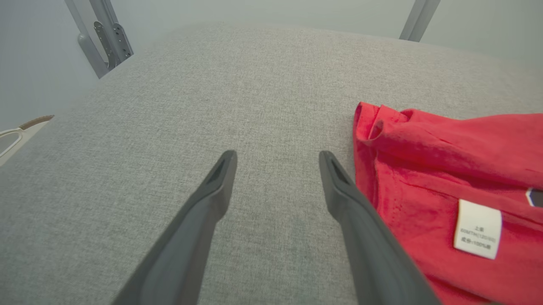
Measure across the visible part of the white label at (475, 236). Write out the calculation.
Actual span ~ 3.2 cm
Opposite edges: (471, 253), (483, 205)
Span in pixels = sqrt((483 - 471)**2 + (253 - 205)**2) = 49 px
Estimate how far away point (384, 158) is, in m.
0.145
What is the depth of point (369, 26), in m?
0.650
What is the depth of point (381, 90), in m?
0.235
